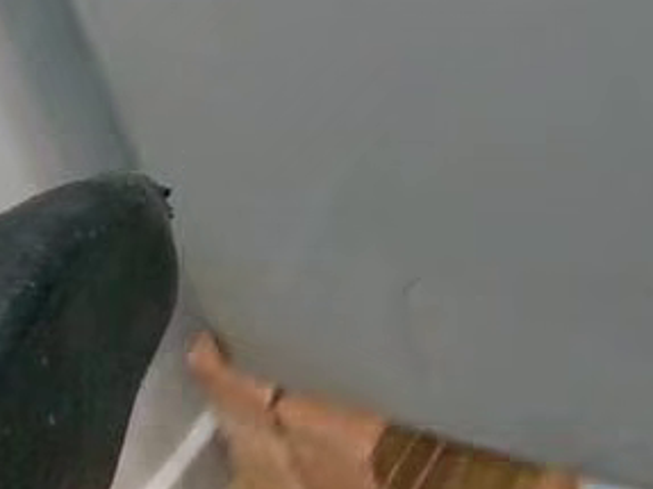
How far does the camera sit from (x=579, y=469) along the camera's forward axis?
64.1cm

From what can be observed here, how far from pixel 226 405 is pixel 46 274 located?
2.538ft

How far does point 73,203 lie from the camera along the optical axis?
0.086 m

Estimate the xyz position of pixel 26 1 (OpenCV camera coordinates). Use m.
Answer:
(-0.191, -0.156, 0.599)

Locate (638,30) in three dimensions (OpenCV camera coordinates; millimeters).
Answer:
(129, -89, 370)

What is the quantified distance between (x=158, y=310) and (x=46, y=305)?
0.032 meters

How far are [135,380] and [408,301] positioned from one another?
1.637 ft

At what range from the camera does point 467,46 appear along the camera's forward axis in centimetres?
42.0

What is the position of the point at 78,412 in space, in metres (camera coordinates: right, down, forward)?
(-0.020, 0.014, 0.081)

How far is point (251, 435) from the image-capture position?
84.0cm

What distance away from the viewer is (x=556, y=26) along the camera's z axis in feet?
1.269

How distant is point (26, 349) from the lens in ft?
0.227

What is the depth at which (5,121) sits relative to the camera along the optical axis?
640 mm

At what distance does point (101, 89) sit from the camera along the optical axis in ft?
2.104

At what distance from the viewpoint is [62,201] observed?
8.6 centimetres
